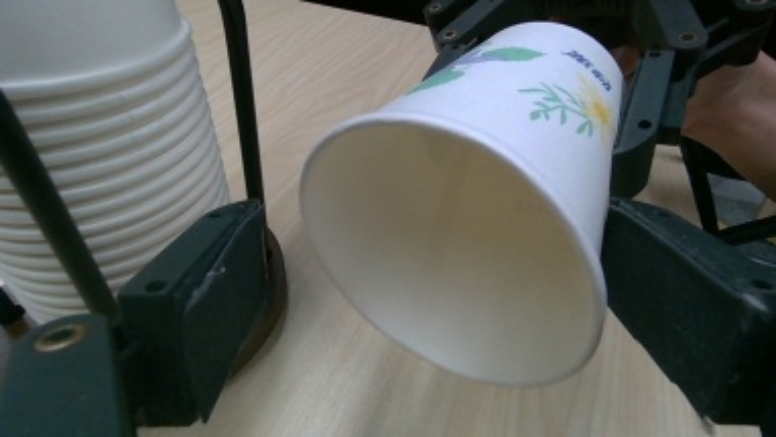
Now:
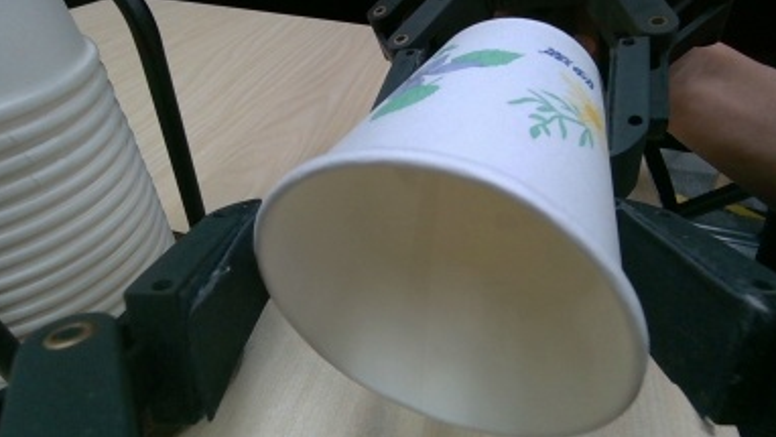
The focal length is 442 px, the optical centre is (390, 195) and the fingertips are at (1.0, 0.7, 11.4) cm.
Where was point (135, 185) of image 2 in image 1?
[207, 154]
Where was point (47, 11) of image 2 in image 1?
out of view
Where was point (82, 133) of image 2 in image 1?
[173, 99]
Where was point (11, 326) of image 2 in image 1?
[101, 266]
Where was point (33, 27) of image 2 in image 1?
[145, 2]
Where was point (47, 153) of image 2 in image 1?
[146, 114]
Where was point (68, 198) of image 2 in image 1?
[154, 157]
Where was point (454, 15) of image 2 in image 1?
[502, 16]
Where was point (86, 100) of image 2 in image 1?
[178, 71]
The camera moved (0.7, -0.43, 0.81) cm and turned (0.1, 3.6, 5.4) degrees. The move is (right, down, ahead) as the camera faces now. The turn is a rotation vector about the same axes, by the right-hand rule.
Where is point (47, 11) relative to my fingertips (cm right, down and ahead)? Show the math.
Same point in image 1: out of view, so can't triangulate
Estimated depth: about 9.8 cm
Right of the camera = (x - centre x) * depth / focal length = (47 - 390) * 9.8 / 442 = -7.6 cm
Down from the camera = (y - centre y) * depth / focal length = (11 - 195) * 9.8 / 442 = -4.1 cm
Offset = (right, down, depth) - fingertips = (-7.6, -4.1, 9.8) - (1.0, 0.7, 11.4) = (-8.6, -4.8, -1.6) cm
Between the fingers? no
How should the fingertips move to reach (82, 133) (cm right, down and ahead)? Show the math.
Same point in image 1: (173, 99)
Lens distortion: small
Corrected for the turn = (173, 99) rotated by (-0.1, -3.6, -5.4) degrees = (129, 119)
Shift in x = 129 - 82 = 47 px
Pixels from centre = 129 - 390 = -261 px
Depth = (focal length * move right - pixels from centre * move ahead) / shift = (442 * 0.7 - (-261) * 0.81) / 47 = (309.4 - (-211.41)) / 47 = 520.81 / 47 = 11.1 cm
Right of the camera = (x - centre x) * depth / focal length = (82 - 390) * 11.1 / 442 = -7.7 cm
Down from the camera = (y - centre y) * depth / focal length = (133 - 195) * 11.1 / 442 = -1.6 cm
Offset = (right, down, depth) - fingertips = (-7.7, -1.6, 11.1) - (1.0, 0.7, 11.4) = (-8.7, -2.3, -0.3) cm
Between the fingers? no
